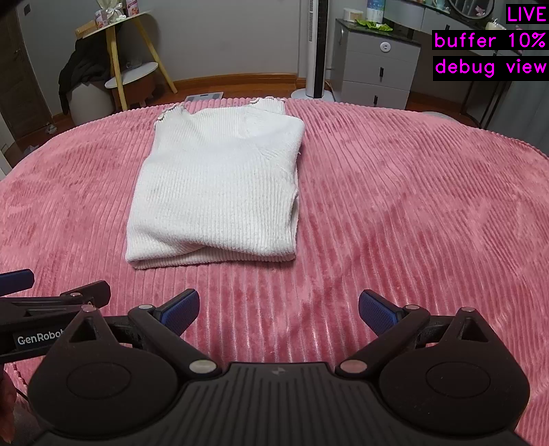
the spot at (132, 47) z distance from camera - 124.8 centimeters.
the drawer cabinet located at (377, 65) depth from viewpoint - 105.8 centimeters.
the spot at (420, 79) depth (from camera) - 142.4 centimeters.
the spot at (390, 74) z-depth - 108.8 centimeters.
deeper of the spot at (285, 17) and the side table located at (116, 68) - The spot at (285, 17).
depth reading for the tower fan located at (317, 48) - 115.8 centimeters.
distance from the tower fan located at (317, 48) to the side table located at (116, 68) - 118.8 centimeters.
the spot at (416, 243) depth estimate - 26.6 centimeters.
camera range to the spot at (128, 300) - 24.0 centimeters.
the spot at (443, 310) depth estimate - 22.0 centimeters.
